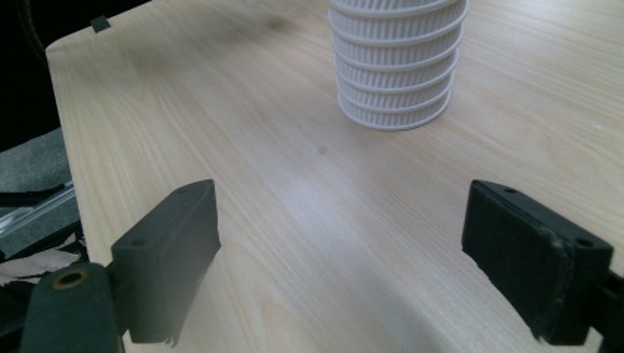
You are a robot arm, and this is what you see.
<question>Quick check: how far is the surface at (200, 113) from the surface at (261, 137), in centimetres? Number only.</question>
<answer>7</answer>
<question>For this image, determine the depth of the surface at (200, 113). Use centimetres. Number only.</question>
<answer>26</answer>
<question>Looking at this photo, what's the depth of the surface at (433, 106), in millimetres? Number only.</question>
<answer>201</answer>
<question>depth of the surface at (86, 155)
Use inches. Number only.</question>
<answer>10</answer>
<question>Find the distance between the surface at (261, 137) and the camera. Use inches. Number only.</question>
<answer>9</answer>
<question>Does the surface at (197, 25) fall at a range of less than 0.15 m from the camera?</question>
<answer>no</answer>
